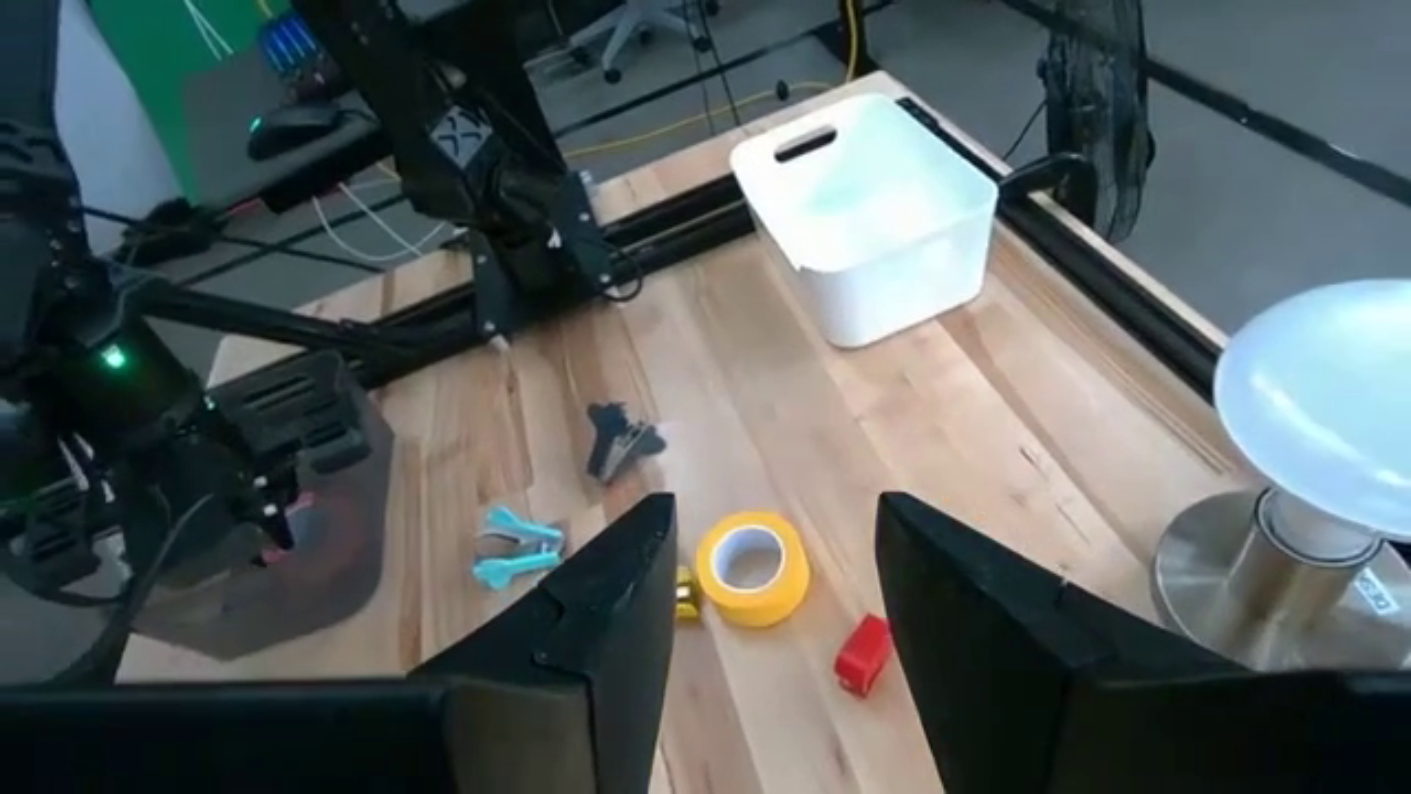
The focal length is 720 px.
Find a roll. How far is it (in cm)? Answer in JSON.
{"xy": [752, 561], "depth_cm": 41.4}
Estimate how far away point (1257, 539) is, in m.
0.287
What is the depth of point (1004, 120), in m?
2.027
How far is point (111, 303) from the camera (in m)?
0.350
